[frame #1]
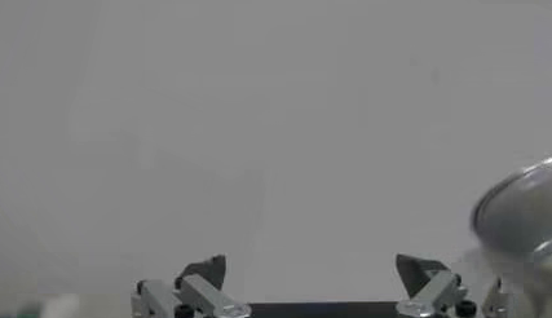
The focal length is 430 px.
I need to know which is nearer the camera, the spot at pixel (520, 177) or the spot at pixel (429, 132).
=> the spot at pixel (520, 177)
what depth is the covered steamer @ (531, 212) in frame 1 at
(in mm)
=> approximately 366 mm
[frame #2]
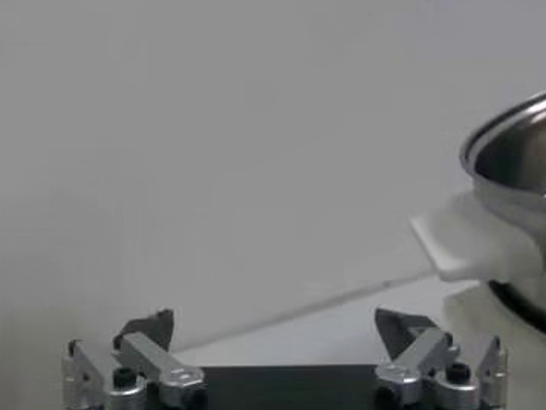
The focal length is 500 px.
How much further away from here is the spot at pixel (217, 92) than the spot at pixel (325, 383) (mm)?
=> approximately 418 mm
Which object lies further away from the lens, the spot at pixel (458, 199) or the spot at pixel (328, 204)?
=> the spot at pixel (328, 204)
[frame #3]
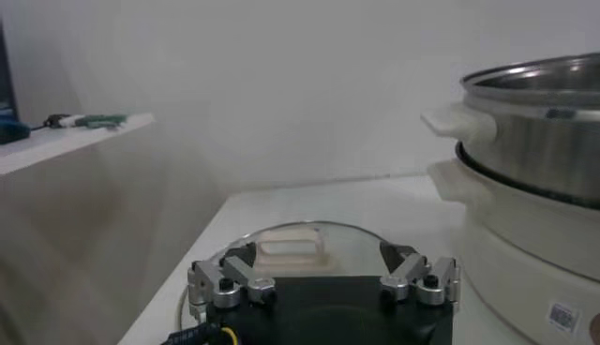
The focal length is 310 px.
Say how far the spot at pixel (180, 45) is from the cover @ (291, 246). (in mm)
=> approximately 473 mm
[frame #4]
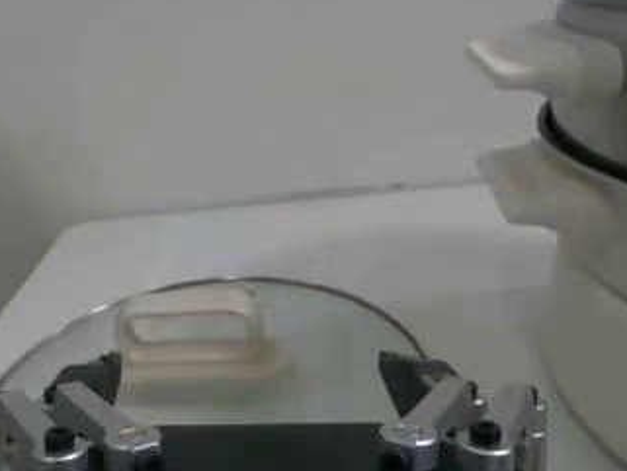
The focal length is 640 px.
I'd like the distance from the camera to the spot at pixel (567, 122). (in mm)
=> approximately 313 mm
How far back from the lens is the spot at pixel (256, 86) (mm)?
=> approximately 633 mm
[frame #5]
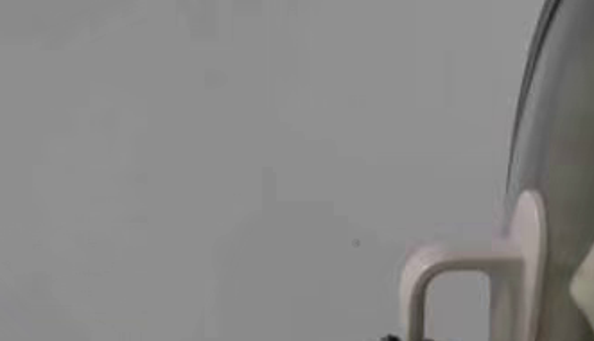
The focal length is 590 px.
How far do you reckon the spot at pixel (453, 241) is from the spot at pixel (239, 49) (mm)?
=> approximately 263 mm
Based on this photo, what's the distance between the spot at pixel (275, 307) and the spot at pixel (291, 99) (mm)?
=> approximately 198 mm
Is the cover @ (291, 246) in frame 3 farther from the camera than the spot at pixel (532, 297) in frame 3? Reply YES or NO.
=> YES
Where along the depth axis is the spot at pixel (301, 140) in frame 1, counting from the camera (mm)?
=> approximately 619 mm
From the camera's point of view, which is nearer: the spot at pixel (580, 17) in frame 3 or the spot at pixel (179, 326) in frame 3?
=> the spot at pixel (179, 326) in frame 3
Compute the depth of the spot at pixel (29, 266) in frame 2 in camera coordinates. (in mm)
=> approximately 634 mm
